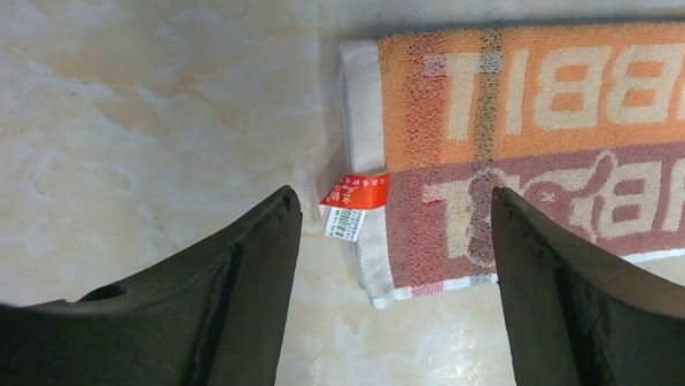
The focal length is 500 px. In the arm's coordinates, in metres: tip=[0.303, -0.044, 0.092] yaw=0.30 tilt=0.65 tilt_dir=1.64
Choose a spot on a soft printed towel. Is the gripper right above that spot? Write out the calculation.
Soft printed towel: pixel (675, 131)
Where the gripper would land: (369, 147)
Error right in the image ≈ 0.164 m
Error up in the image ≈ -0.004 m
Image right, in the arm's axes = (cos(yaw), sin(yaw)) = (cos(0.30), sin(0.30)) = (0.955, 0.296)
Image up, in the arm's axes = (-sin(yaw), cos(yaw)) = (-0.296, 0.955)
Move = error right × image right + error up × image up = 0.164 × (0.955, 0.296) + (-0.004) × (-0.296, 0.955) = (0.158, 0.045) m
Goal = tip + move = (0.303, -0.044) + (0.158, 0.045) = (0.461, 0.001) m
Length of the move = √(0.158² + 0.045²) = 0.164 m
Lined up (within 0.02 m)? 0.164 ≥ 0.02, so no
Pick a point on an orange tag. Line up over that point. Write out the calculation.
Orange tag: pixel (357, 193)
Where the gripper would land: (369, 147)
Error right in the image ≈ -0.006 m
Error up in the image ≈ -0.019 m
Image right, in the arm's axes = (cos(yaw), sin(yaw)) = (cos(0.30), sin(0.30)) = (0.955, 0.296)
Image up, in the arm's axes = (-sin(yaw), cos(yaw)) = (-0.296, 0.955)
Move = error right × image right + error up × image up = -0.006 × (0.955, 0.296) + (-0.019) × (-0.296, 0.955) = (0.000, -0.020) m
Goal = tip + move = (0.303, -0.044) + (0.000, -0.020) = (0.303, -0.064) m
Length of the move = √(0.000² + (-0.020)²) = 0.02000 m
Lined up before the move (within 0.02 m)? 0.02000 ≥ 0.02, so no
